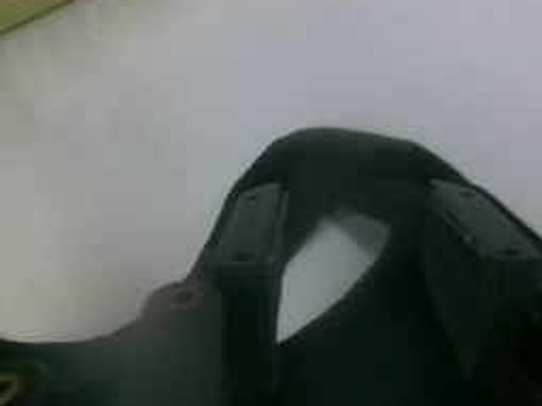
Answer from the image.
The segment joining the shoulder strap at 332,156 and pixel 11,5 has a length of 19.5 cm.
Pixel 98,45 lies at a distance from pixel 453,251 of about 21.6 cm.
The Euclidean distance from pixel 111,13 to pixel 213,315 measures 23.4 cm.
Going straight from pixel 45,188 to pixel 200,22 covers 11.2 cm.
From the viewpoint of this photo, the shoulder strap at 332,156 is 17.0 cm away.
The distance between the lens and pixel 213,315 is 6.6 cm.
